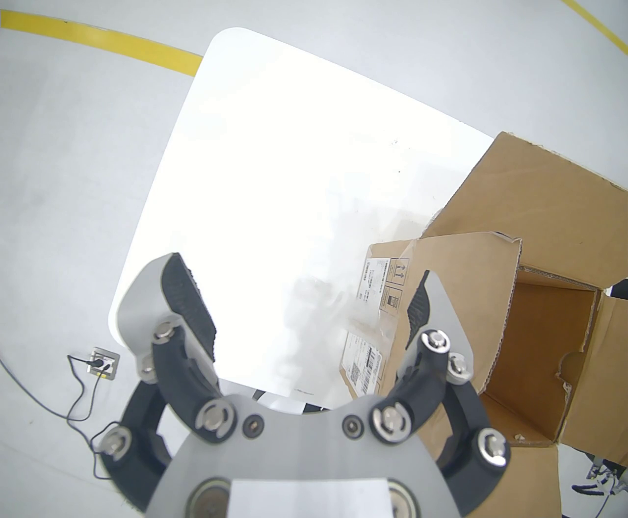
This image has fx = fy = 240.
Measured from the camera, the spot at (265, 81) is 40.0 centimetres away.
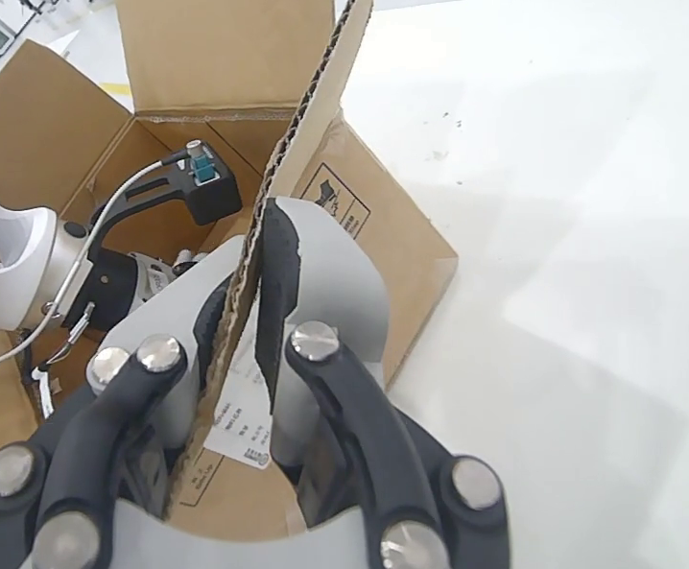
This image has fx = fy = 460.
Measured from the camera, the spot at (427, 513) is 6.8 centimetres away.
